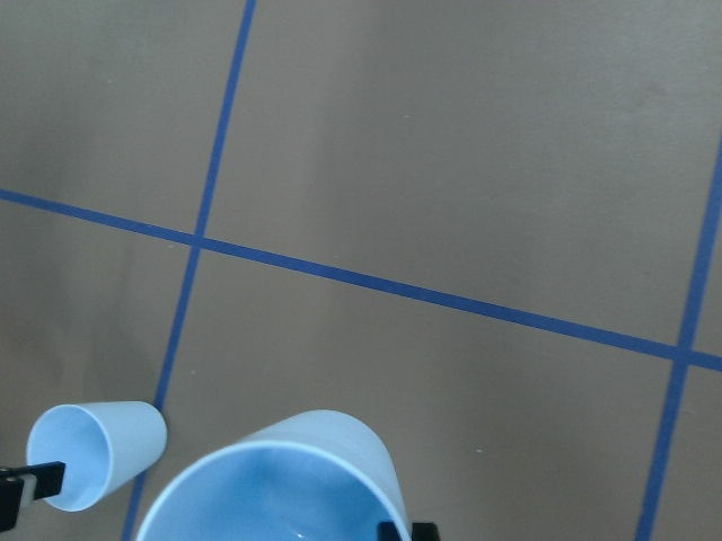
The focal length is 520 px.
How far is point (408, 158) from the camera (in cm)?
42.4
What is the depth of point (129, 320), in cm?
47.6
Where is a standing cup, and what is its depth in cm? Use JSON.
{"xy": [97, 451], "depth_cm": 44.7}
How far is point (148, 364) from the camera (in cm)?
46.8
